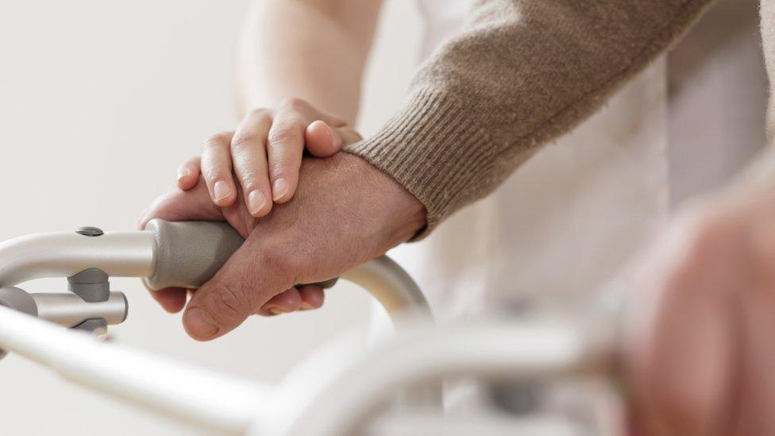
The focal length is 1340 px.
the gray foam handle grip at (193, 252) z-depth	791mm
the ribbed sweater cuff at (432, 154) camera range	847mm
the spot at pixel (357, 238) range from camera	818mm
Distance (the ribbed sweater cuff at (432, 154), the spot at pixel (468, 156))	31mm
